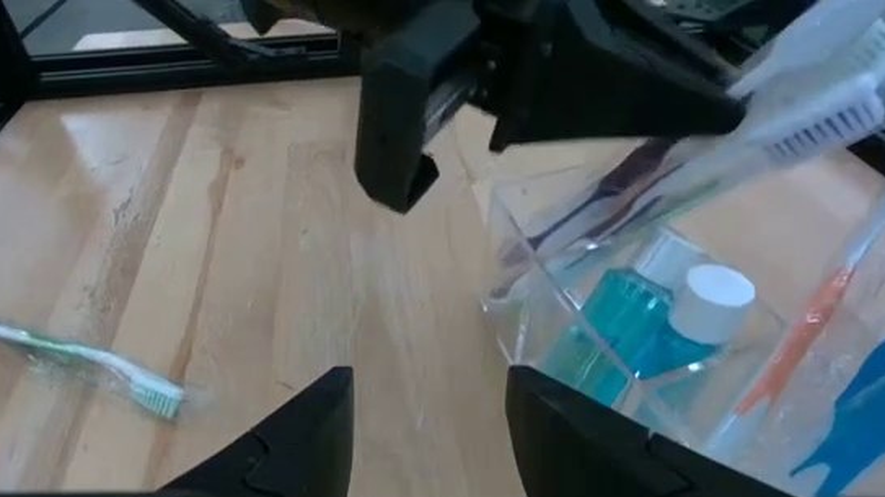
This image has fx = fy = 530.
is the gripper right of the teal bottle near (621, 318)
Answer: no
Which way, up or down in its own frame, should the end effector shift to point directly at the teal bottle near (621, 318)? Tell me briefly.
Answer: You'd move down.
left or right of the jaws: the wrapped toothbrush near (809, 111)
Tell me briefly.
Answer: The wrapped toothbrush near (809, 111) lies to the gripper's right.
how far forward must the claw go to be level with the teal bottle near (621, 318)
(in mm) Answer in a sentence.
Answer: In the pointing direction, the distance still to close between the jaws and the teal bottle near (621, 318) is 107 millimeters.
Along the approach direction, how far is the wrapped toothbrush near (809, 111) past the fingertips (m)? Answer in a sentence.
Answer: Along the tool axis, the wrapped toothbrush near (809, 111) sits beyond the tool tip by 0.074 meters.
